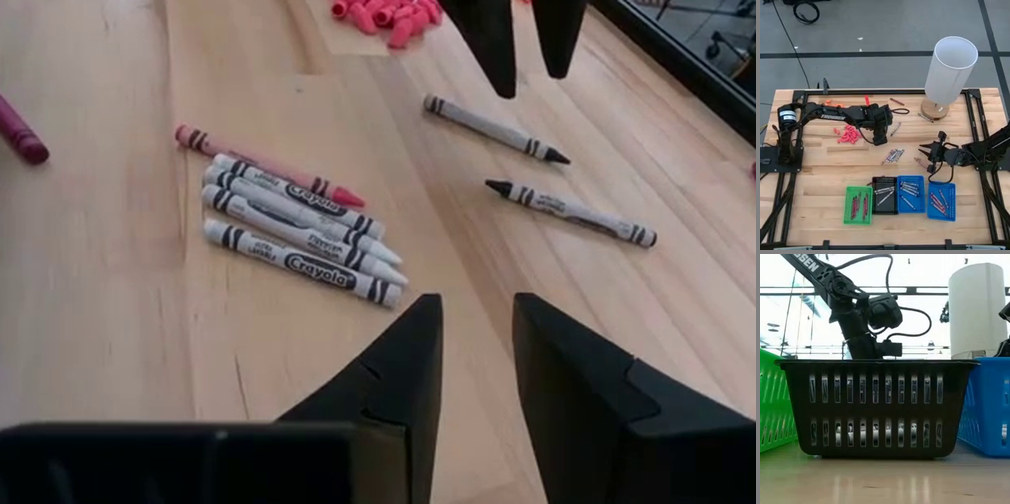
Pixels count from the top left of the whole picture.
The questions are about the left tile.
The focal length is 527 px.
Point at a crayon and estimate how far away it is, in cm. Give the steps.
Pixel: (485, 126)
Edge pixels: (424, 100), (570, 164)
Span in pixels = sqrt((570 - 424)**2 + (164 - 100)**2) = 159 px
Real span ~ 9.3 cm
Depth = focal length * real span / span in pixels = 527 * 9.3 / 159 = 30.8 cm
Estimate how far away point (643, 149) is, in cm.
34.6
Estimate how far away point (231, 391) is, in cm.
16.5
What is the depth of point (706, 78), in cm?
42.0
